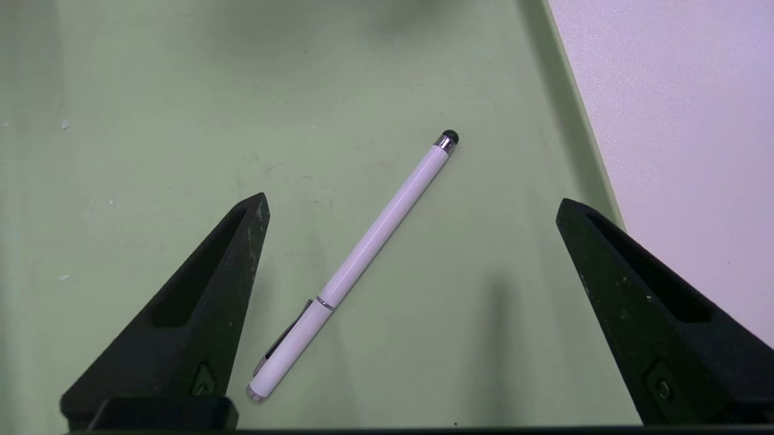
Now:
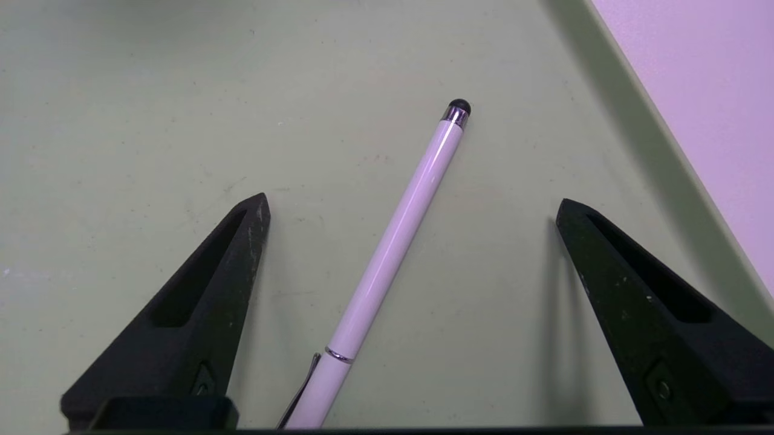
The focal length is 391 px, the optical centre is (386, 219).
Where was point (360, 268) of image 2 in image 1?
[352, 244]
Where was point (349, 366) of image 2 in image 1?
[331, 312]
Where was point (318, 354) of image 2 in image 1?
[310, 300]
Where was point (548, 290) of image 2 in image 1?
[490, 286]
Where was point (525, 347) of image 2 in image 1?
[463, 324]
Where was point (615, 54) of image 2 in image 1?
[583, 112]
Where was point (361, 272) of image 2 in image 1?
[353, 247]
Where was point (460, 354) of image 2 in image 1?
[414, 320]
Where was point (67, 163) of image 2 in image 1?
[158, 132]
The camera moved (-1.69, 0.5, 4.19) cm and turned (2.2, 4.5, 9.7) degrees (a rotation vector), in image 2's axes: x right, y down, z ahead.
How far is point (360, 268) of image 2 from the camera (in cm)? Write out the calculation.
Same point in image 1: (352, 244)
Lens distortion: small
With the camera's turn undone = (352, 244) rotated by (-2.2, -4.5, -9.7) degrees = (327, 267)
Shift in x = 327 - 360 = -33 px
Pixels from centre = 327 - 386 = -59 px
Depth = (focal length * move right - pixels from centre * move ahead) / shift = (391 * (-1.69) - (-59) * 4.19) / (-33) = (-660.79 - (-247.21)) / (-33) = -413.58 / (-33) = 12.5 cm
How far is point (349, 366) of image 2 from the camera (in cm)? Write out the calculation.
Same point in image 1: (331, 312)
Lens distortion: small
With the camera's turn undone = (331, 312) rotated by (-2.2, -4.5, -9.7) degrees = (317, 340)
Shift in x = 317 - 349 = -32 px
Pixels from centre = 317 - 386 = -69 px
Depth = (focal length * move right - pixels from centre * move ahead) / shift = (391 * (-1.69) - (-69) * 4.19) / (-32) = (-660.79 - (-289.11)) / (-32) = -371.68 / (-32) = 11.6 cm
